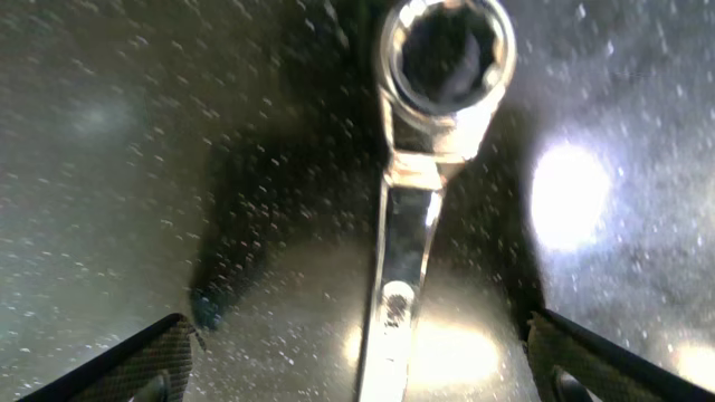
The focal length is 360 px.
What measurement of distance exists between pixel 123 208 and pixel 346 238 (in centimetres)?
5.4

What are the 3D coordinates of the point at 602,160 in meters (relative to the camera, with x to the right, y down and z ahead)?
(0.056, -0.009, 0.079)

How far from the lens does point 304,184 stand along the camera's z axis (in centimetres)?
8.3

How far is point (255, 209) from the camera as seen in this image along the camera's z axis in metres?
0.085

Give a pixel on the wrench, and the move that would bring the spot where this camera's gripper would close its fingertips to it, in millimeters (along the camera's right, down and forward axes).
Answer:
[404, 251], offset (13, -24, -11)

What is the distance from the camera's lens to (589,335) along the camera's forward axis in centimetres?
7.6

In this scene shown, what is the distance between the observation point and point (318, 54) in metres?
0.072

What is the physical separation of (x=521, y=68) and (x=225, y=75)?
6.1cm

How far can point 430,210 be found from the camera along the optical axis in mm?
81

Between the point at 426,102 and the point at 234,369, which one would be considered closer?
the point at 426,102

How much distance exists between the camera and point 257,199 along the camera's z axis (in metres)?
0.084

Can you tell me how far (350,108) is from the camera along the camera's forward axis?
0.076 m

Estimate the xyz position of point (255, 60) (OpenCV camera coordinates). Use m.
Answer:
(-0.019, -0.029, 0.073)

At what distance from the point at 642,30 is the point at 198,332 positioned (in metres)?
0.126

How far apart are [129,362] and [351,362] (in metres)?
0.056

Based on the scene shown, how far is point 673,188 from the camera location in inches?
3.25
